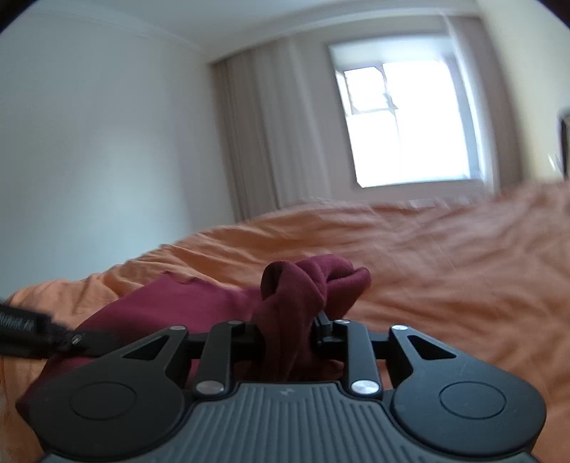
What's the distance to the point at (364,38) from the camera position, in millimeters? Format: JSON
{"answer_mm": 2082}

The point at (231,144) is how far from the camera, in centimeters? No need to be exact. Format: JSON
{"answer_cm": 283}

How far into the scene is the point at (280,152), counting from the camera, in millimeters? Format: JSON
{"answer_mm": 2705}

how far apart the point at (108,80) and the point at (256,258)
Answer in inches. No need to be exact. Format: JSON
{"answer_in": 79}

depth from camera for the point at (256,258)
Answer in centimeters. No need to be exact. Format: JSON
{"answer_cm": 54}

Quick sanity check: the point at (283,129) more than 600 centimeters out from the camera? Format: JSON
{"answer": false}

